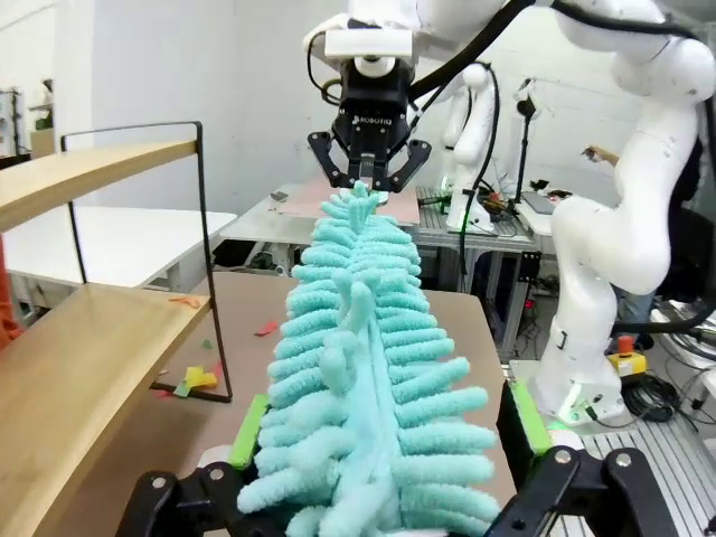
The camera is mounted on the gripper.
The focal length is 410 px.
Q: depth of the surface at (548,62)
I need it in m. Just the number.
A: 2.686
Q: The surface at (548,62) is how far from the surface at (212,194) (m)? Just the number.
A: 2.811
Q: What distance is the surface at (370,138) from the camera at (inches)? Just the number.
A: 15.4
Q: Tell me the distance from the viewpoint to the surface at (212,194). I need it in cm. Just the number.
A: 276.0
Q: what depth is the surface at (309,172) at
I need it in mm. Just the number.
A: 3275
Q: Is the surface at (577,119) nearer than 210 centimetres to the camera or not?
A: No.
